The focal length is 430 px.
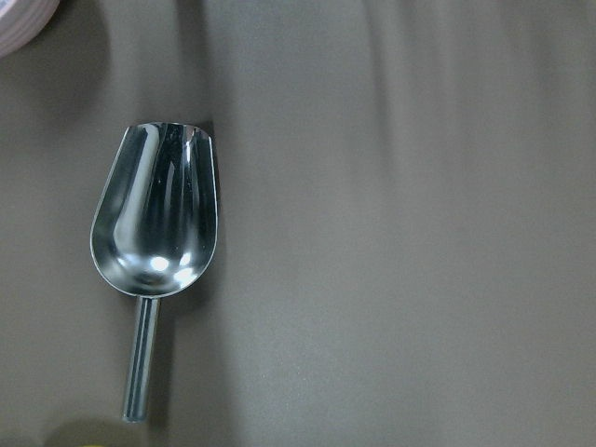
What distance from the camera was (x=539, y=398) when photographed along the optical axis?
399 millimetres

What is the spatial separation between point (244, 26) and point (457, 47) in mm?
189

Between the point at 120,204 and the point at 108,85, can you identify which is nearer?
the point at 120,204

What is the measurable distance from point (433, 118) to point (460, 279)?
0.147 m

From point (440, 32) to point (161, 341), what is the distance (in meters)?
0.369

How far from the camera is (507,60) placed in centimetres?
38.6

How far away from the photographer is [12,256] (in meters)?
0.371

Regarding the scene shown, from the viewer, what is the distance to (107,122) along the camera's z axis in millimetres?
371

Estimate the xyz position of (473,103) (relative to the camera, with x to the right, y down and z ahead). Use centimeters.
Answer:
(15.6, -10.6, 38.5)

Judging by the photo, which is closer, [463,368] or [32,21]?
[32,21]

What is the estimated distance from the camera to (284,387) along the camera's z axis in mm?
387

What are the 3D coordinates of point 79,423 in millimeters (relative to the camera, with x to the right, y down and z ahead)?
(-194, 178, 379)

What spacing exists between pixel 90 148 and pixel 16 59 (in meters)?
0.098

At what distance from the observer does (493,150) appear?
38.8 centimetres

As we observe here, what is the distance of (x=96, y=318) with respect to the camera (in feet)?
1.235

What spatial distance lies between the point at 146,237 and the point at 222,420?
179mm

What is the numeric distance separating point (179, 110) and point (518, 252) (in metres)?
0.329

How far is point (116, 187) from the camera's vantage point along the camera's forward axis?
1.133 feet

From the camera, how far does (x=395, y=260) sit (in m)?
0.387

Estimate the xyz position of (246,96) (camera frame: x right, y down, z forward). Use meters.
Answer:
(-0.046, -0.110, 0.376)

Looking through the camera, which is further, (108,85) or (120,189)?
(108,85)
